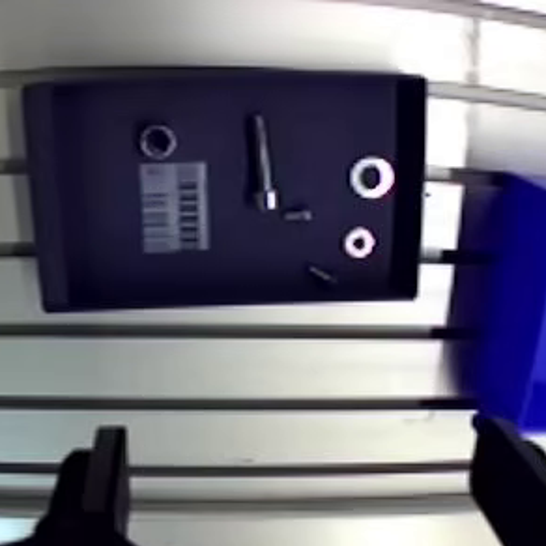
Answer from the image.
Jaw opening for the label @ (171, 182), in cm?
3.6 centimeters or so.
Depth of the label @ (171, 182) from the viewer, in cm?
The label @ (171, 182) sits about 38.5 centimeters away.
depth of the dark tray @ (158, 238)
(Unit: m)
Close to 0.398 meters.
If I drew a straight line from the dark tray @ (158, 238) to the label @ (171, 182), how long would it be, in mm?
approx 33 millimeters
